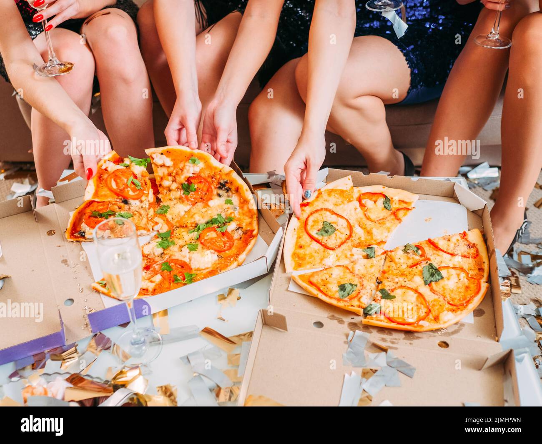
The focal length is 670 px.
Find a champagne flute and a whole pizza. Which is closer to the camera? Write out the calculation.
Champagne flute: pixel (125, 285), depth ≈ 75.1 cm
Whole pizza: pixel (381, 272), depth ≈ 93.3 cm
Depths: 75.1 < 93.3
Closer to the camera: champagne flute
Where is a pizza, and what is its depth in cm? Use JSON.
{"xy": [408, 282], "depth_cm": 90.9}
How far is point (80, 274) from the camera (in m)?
0.93
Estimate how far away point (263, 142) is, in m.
1.26
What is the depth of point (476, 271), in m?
0.92
